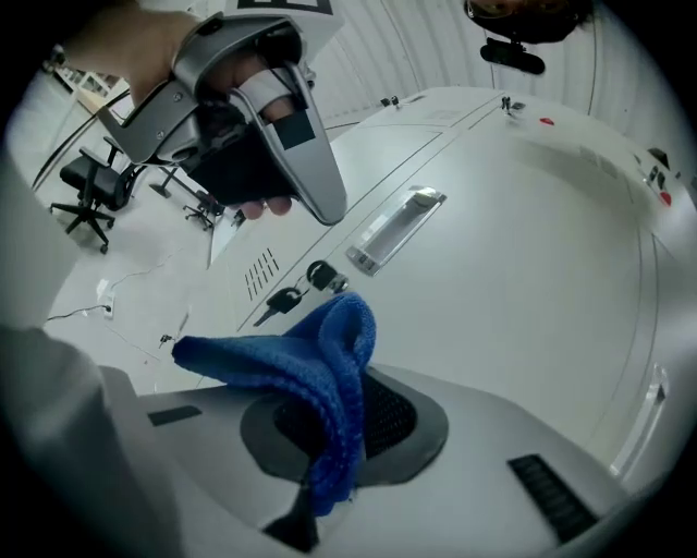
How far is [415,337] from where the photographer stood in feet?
0.33

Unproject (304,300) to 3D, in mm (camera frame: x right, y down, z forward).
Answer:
(-44, 21, 157)

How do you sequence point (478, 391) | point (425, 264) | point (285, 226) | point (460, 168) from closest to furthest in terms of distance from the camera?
1. point (478, 391)
2. point (425, 264)
3. point (460, 168)
4. point (285, 226)

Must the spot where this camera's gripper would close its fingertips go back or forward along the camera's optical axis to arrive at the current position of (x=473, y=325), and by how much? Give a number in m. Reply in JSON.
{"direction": "back", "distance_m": 0.018}

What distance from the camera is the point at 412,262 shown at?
0.411ft

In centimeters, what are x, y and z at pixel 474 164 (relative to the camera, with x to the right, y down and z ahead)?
(14.2, -13.1, 13.8)

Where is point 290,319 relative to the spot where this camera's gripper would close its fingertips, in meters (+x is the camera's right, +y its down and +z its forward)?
(-0.052, -0.012, 0.048)

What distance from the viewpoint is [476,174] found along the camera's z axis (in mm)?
132

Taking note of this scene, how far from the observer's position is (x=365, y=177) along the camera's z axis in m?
0.21

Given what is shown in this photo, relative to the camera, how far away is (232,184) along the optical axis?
97mm

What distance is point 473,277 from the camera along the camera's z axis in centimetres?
9.9

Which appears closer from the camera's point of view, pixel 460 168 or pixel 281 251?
pixel 460 168

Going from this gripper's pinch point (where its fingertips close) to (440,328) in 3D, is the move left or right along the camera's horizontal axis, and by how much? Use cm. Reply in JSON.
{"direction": "right", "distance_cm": 6.6}

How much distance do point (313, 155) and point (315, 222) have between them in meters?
0.13

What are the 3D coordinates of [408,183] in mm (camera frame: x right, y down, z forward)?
(67, -107, 165)

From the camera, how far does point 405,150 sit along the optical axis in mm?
200

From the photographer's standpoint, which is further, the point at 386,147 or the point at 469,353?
the point at 386,147

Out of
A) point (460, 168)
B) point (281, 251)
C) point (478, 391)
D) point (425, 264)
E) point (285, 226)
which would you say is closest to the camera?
point (478, 391)

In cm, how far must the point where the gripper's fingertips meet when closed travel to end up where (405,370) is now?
4.5

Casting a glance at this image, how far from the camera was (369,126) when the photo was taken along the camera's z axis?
0.31 metres

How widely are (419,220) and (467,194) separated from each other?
5.8 centimetres

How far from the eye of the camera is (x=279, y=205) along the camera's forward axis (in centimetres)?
11.6

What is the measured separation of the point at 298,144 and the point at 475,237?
0.453 ft

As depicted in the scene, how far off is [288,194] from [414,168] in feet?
0.52

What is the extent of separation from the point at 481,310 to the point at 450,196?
11.0 centimetres

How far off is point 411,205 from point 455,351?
0.437 feet
